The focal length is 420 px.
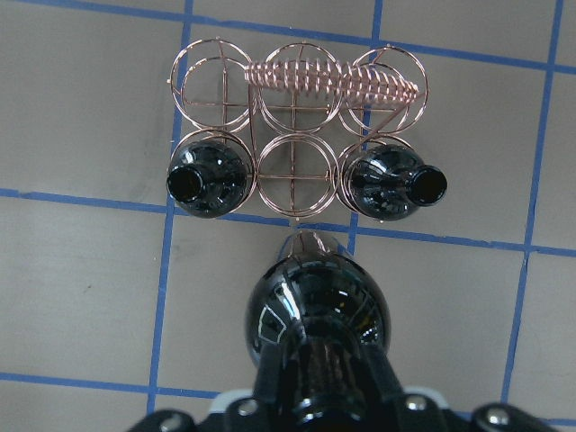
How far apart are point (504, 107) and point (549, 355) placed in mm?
345

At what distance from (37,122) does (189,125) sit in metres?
0.188

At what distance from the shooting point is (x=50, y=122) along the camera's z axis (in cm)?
51.7

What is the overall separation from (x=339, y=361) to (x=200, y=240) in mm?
423

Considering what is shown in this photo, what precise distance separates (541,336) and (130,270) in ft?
1.833

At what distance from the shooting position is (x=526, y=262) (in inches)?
22.03

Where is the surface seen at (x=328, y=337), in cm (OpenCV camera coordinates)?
(1.3, 4.6, 15.4)

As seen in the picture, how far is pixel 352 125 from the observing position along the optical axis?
1.738ft

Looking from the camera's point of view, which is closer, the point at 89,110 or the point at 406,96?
the point at 406,96

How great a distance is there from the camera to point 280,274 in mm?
205

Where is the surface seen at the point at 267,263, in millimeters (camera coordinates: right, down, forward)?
(-33, 65, 542)

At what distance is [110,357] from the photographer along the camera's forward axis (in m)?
0.543

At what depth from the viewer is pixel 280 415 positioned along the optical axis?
10.9 cm

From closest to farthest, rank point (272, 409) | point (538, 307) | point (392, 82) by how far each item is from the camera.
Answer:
1. point (272, 409)
2. point (392, 82)
3. point (538, 307)

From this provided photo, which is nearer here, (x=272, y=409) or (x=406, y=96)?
(x=272, y=409)

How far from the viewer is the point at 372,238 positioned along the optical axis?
545 mm

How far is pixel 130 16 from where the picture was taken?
0.510 metres
